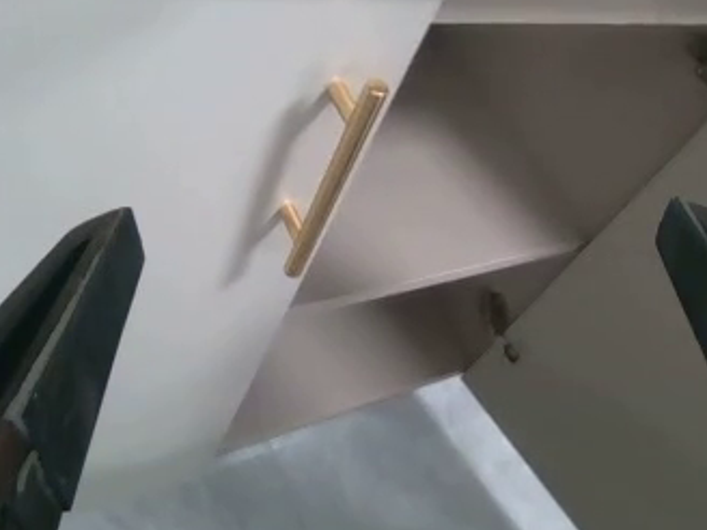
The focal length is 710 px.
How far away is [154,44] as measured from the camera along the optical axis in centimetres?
25.7

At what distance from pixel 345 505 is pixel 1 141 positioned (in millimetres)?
779

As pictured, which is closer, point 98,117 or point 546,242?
point 98,117

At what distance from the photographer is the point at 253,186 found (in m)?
0.365

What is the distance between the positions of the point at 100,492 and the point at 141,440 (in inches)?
4.60

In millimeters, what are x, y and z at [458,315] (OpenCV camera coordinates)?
(137, 67, 930)

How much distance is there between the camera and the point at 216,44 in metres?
0.271

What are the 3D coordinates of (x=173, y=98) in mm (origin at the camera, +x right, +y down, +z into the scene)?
(-73, -68, 285)

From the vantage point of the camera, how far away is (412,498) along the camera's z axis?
979 mm

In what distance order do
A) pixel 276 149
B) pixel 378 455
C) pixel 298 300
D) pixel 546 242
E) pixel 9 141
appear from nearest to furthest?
1. pixel 9 141
2. pixel 276 149
3. pixel 298 300
4. pixel 546 242
5. pixel 378 455

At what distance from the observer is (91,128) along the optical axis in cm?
27.7

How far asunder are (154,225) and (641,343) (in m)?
0.538

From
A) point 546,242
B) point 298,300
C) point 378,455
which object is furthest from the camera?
point 378,455

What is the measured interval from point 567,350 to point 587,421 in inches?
3.40

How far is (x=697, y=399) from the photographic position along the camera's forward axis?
2.227 ft

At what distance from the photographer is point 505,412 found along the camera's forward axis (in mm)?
888

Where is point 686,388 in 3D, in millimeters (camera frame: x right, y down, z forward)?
(325, 121, 684)

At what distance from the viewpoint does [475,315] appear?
892 mm

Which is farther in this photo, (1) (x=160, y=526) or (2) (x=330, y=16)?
(1) (x=160, y=526)

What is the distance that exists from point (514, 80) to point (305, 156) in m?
0.473

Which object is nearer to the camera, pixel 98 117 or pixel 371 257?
pixel 98 117

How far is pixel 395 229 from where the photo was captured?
0.659 m

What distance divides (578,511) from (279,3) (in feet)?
2.539
